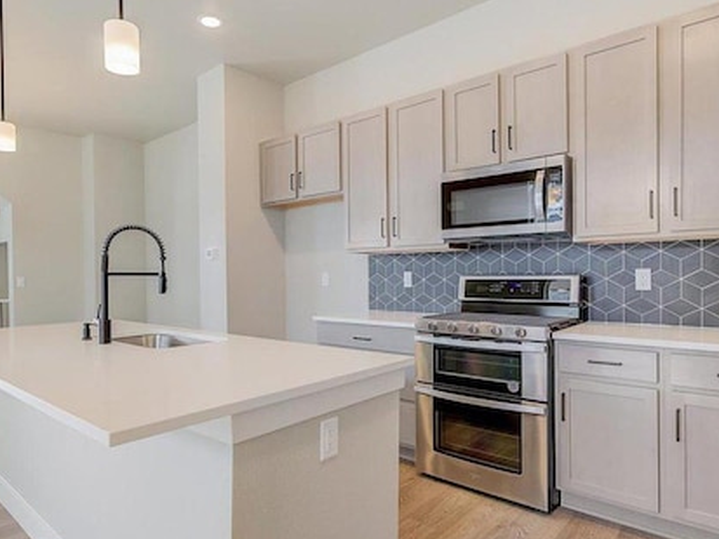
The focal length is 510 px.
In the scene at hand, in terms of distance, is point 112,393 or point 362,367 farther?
point 362,367

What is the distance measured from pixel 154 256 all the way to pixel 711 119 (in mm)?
5718

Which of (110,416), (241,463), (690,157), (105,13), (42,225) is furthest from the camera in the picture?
(42,225)

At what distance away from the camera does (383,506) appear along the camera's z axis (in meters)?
1.72

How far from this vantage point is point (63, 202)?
610 centimetres

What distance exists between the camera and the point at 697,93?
7.91 feet

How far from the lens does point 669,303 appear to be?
269 centimetres

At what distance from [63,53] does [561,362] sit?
4.12m

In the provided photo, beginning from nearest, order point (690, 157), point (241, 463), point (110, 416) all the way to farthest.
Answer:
point (110, 416)
point (241, 463)
point (690, 157)

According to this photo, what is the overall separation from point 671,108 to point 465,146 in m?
1.06

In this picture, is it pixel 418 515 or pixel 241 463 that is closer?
pixel 241 463

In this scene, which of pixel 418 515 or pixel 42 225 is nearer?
pixel 418 515

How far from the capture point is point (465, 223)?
3.11 metres

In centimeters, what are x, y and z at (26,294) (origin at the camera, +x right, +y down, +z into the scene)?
(-381, 30, 573)

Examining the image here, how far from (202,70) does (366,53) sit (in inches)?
53.7

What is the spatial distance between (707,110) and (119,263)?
5812mm

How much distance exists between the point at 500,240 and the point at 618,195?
0.72m

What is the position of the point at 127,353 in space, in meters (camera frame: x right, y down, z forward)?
(-0.89, 0.33, 1.92)

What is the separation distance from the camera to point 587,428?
7.99 ft

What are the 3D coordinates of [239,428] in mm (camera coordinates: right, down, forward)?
(-296, 392, 1221)

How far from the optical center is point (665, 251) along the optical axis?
271cm

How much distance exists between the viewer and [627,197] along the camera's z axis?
259 cm

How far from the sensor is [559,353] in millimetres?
2510
